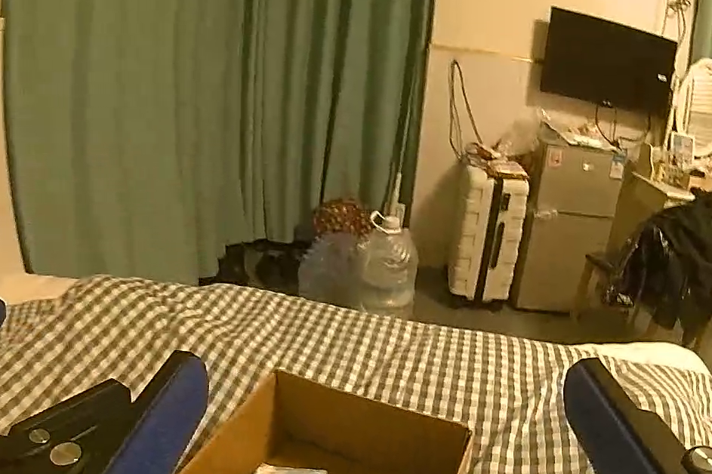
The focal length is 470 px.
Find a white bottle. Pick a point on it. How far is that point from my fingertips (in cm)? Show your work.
Where the fingertips would meet: pixel (391, 354), depth ~ 12.9 cm
White bottle: pixel (386, 260), depth ~ 180.0 cm
Ahead = object depth - fingertip depth = 180.0 - 12.9 = 167.1 cm
Right of the fingertips ~ -0.5 cm
Down from the fingertips ~ 9.5 cm
Straight-line distance = sqrt(ahead**2 + right**2 + down**2) = sqrt(167.1**2 + (-0.5)**2 + 9.5**2) = 167.4 cm
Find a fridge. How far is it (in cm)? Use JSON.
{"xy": [574, 182], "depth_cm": 191.6}
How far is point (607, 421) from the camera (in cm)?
8.5
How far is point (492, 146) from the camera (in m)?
2.265
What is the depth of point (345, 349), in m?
0.634
